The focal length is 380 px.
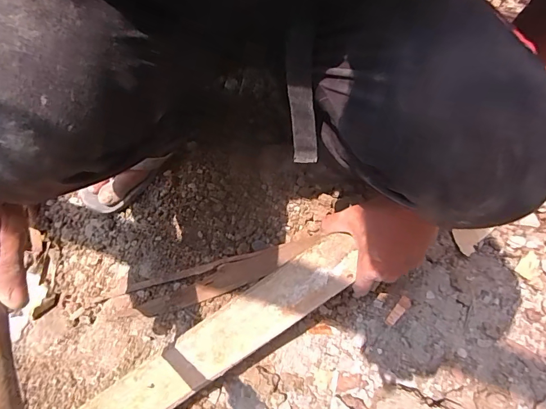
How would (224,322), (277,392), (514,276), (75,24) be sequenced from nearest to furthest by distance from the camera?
(75,24)
(224,322)
(277,392)
(514,276)

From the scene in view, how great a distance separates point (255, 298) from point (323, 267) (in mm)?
89

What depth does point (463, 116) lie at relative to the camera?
0.732 ft

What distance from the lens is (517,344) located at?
50.8 cm

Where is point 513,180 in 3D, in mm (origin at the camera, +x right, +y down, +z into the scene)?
(141, -14, 226)

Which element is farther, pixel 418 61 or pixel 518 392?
pixel 518 392

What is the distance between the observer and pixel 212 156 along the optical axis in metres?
0.618

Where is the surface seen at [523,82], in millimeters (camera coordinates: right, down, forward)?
(146, -71, 224)

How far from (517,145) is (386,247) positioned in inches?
9.36

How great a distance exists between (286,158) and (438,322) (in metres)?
0.317

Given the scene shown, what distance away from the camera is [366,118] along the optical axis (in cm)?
28.1

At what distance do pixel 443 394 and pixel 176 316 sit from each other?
0.359 metres

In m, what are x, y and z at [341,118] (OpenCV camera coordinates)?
(0.054, -0.068, 0.303)

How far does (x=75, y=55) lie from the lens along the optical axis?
0.724 ft

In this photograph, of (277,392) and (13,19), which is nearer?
(13,19)

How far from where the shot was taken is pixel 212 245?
21.85 inches

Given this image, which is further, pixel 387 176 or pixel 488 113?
pixel 387 176

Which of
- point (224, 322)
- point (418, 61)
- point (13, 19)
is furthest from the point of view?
point (224, 322)

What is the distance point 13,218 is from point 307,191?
1.257 feet

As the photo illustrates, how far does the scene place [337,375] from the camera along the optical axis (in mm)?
514

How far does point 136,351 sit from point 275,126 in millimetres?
387

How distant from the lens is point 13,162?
20.9cm

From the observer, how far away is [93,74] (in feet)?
0.749
